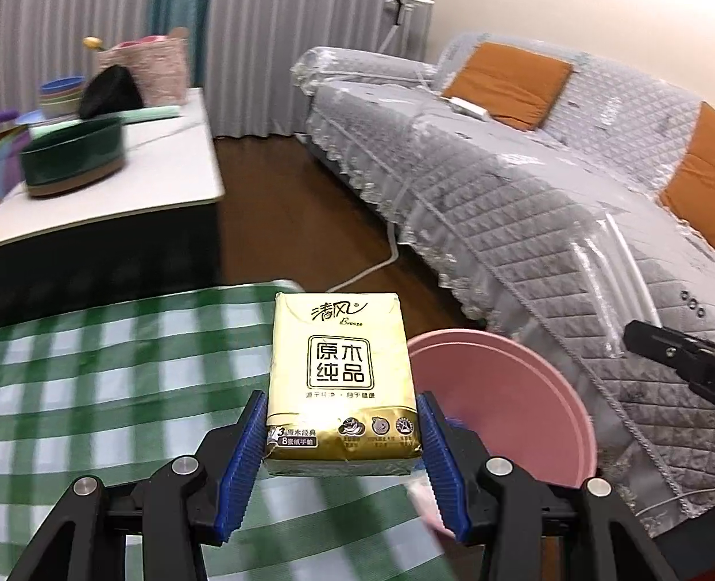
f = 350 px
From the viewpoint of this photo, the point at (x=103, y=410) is 20.6 cm away.
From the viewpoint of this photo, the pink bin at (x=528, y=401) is 39.0 cm away.
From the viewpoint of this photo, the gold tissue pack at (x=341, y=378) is 11.8 cm away.
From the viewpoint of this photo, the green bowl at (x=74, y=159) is 26.3 cm away.
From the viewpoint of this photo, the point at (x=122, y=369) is 23.8 cm away.
